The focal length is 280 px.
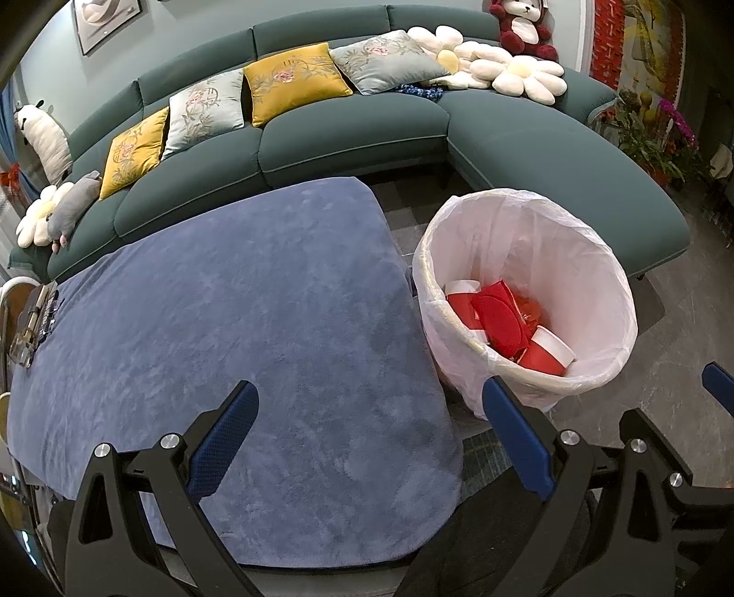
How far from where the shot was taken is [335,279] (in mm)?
370

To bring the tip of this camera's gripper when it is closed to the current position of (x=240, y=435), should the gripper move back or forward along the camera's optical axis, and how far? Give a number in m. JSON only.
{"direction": "back", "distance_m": 0.038}

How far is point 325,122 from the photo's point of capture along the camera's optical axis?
857 millimetres

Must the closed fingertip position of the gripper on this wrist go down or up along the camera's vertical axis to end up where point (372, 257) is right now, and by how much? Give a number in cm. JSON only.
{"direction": "up", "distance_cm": 9.1}

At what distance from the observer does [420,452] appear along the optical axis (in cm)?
23.7

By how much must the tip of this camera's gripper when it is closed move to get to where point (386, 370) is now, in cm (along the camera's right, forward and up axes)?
(2.0, 15.9, -4.2)

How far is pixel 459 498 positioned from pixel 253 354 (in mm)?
277

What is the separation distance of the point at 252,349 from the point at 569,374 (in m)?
0.385

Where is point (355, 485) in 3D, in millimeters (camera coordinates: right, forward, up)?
(-12, 223, -176)

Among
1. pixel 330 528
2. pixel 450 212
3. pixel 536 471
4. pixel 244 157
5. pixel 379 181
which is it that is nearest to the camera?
pixel 536 471

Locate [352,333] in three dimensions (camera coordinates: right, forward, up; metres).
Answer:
(-0.018, 0.320, -0.040)

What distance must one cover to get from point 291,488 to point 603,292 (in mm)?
411

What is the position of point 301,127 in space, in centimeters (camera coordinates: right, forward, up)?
(-23.7, 85.9, 61.0)

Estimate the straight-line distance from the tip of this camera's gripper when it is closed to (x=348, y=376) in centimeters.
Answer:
16.8

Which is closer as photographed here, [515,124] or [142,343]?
[142,343]

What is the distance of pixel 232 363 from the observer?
311mm

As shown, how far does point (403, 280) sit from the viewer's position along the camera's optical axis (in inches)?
14.11

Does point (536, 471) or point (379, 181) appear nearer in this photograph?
point (536, 471)

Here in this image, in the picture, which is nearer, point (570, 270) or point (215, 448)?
point (215, 448)

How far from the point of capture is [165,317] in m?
0.364

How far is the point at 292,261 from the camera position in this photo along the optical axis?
0.399 metres

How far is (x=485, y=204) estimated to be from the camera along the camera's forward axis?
311 millimetres

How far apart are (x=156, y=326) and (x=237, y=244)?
197 mm

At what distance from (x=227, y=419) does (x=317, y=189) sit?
0.489 meters

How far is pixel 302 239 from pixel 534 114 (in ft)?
3.454

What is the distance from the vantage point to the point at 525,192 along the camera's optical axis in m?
0.302

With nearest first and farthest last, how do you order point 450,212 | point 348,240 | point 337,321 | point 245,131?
point 450,212, point 337,321, point 348,240, point 245,131
